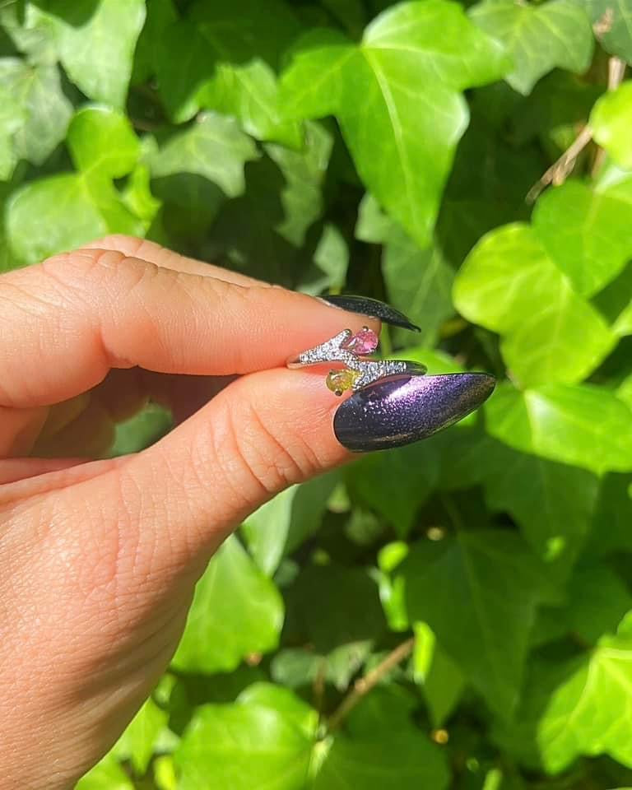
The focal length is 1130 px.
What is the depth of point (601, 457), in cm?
26.5
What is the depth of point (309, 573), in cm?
33.5
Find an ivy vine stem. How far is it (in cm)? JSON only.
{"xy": [369, 682], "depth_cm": 32.6}
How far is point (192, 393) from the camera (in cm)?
27.9
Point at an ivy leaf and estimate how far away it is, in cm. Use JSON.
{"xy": [477, 606], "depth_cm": 29.2}
